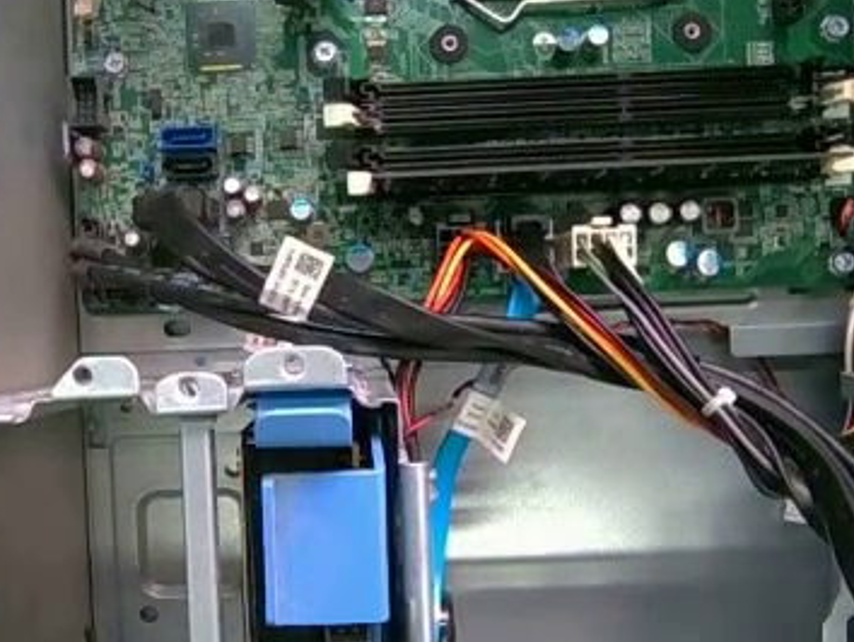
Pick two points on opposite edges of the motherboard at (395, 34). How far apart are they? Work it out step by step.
Actual span: about 24.3 cm
Opposite edges: (68, 34), (852, 34)
Apparent span = 852 - 68 = 784 px
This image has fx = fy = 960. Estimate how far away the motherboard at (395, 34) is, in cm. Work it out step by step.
Distance from the camera = focal length * actual span / apparent span = 960 * 24.3 / 784 = 29.8 cm
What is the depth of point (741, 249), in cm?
29.5
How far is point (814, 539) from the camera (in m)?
0.314
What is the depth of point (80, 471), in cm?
31.3
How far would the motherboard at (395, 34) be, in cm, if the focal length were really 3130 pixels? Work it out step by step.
Distance from the camera = focal length * actual span / apparent span = 3130 * 24.3 / 784 = 97.0 cm
